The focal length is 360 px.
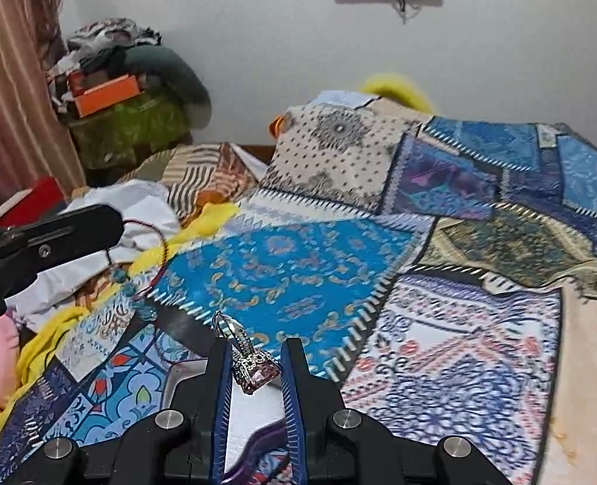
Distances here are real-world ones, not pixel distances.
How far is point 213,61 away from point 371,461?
1774 mm

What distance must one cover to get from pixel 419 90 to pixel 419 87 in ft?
0.042

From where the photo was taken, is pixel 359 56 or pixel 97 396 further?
pixel 359 56

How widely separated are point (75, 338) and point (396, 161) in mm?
565

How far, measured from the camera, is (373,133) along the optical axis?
621 millimetres

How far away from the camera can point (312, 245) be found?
0.412 meters

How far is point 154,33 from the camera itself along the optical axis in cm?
143.1

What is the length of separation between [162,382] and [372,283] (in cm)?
21.5

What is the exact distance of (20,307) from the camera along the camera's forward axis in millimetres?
594

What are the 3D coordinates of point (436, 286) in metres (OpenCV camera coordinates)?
(0.132, 0.040, 0.325)

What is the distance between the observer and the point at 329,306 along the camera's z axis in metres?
0.323

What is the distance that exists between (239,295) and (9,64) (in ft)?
5.982

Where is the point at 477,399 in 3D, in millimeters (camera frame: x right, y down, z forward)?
(117, 96, 194)

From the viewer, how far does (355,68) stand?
1345mm

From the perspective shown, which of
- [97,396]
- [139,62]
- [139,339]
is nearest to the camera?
[97,396]

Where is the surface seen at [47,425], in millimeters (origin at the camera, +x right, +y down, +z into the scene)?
(-230, 172, 246)

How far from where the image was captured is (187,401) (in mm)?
85

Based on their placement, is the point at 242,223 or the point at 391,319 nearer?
the point at 391,319

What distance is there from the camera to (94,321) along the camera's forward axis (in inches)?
14.38

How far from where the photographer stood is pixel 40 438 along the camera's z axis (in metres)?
0.236

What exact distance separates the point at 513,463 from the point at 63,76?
2.010m

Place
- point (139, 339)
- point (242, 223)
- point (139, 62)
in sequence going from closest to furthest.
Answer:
point (139, 339), point (242, 223), point (139, 62)

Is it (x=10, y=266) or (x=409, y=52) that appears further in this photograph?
(x=409, y=52)
